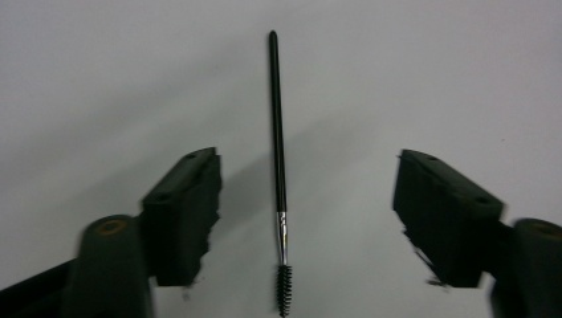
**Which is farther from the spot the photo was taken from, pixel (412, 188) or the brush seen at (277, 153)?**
The brush seen at (277, 153), by depth.

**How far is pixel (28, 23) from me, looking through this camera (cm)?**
16.4 cm from the camera.

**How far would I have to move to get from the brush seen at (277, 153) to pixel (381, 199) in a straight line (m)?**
~0.071 m

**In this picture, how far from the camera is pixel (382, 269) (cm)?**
The camera is 17.2 cm from pixel (382, 269).

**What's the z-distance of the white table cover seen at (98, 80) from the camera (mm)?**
Somewhere near 165 mm.

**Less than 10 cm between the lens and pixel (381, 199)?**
nope

